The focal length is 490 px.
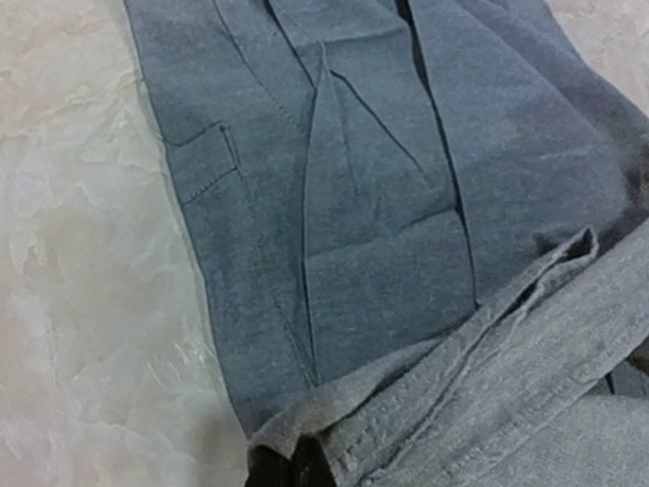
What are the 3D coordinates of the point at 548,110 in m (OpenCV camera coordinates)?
(0.119, -0.067, 0.234)

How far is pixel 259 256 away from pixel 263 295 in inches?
0.67

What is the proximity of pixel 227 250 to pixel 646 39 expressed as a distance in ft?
1.147

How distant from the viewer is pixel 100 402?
0.627ft

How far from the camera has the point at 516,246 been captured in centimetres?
21.7

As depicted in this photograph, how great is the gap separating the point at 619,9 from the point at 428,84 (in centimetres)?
22.4

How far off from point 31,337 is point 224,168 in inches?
4.71

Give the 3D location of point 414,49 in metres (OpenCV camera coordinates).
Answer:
(0.048, -0.099, 0.238)

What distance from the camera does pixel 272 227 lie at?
0.212 m

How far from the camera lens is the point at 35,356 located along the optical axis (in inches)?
7.52

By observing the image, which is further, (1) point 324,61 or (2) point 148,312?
(1) point 324,61

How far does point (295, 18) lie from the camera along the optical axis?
0.237m

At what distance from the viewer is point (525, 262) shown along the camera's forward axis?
216 mm

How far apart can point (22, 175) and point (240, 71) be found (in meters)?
0.123

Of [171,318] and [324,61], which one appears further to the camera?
[324,61]

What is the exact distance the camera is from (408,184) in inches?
8.68

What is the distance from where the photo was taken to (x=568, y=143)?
0.233 metres

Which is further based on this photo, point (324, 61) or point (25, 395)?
point (324, 61)

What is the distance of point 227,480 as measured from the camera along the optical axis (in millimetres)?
191

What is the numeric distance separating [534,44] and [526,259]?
0.124 metres

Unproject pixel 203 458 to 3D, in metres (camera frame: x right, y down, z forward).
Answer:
(-0.050, 0.093, 0.192)
